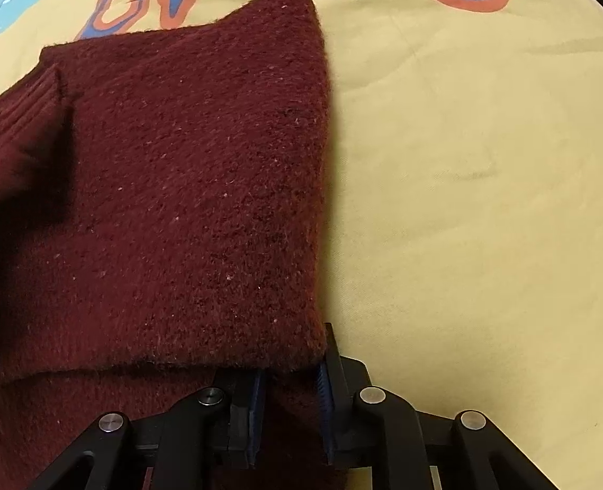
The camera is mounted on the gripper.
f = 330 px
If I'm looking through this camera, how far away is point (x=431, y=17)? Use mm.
147 mm
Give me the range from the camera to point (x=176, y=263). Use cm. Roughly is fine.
10 cm
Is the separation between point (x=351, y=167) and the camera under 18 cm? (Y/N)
Y
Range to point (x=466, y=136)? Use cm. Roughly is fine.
13 cm
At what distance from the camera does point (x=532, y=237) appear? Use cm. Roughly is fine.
11 cm
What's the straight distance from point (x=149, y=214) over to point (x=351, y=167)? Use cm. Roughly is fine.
8 cm
